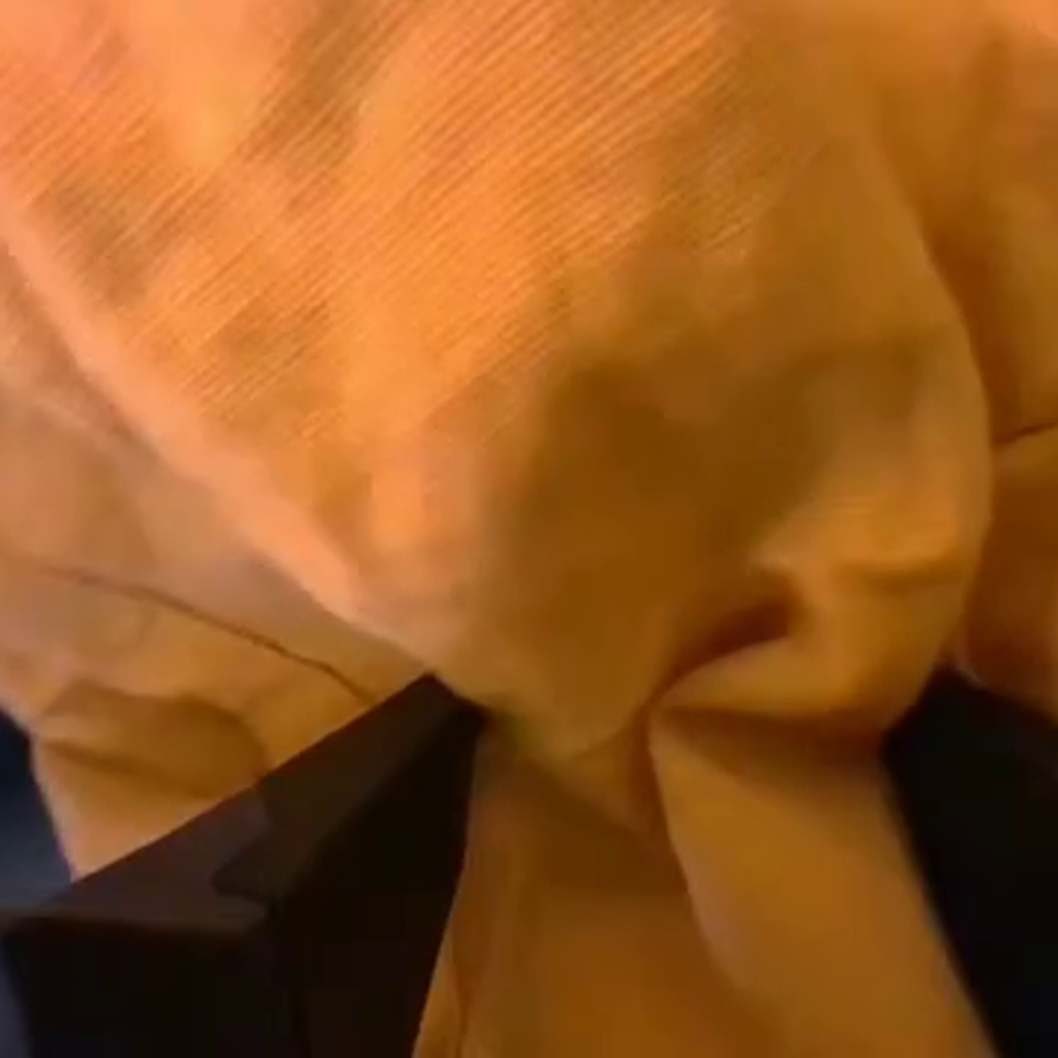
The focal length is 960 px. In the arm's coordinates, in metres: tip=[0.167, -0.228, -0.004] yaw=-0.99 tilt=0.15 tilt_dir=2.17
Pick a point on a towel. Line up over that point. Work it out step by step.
Towel: pixel (680, 706)
Spot straight below the gripper: (689, 705)
Offset right in the image: about 0.000 m
Offset up in the image: about 0.009 m
Image right, in the arm's axes = (cos(yaw), sin(yaw)) = (cos(-0.99), sin(-0.99)) = (0.549, -0.836)
Image up, in the arm's axes = (-sin(yaw), cos(yaw)) = (0.836, 0.549)
Move = offset right * image right + offset up * image up = 0.000 * (0.549, -0.836) + 0.009 * (0.836, 0.549) = (0.008, 0.005) m
Goal = tip + move = (0.167, -0.228) + (0.008, 0.005) = (0.175, -0.223) m
Distance to move = sqrt(0.008^2 + 0.005^2) = 0.009 m
Lined up to begin with (within 0.02 m)? 0.009 < 0.02, so yes
